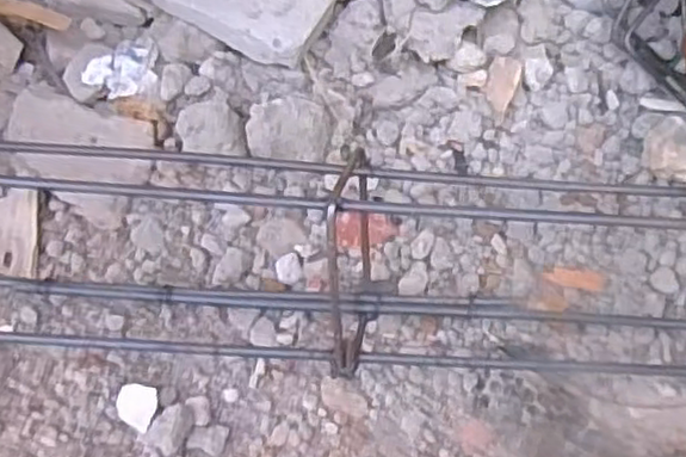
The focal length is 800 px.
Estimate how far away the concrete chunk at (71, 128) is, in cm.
56.9
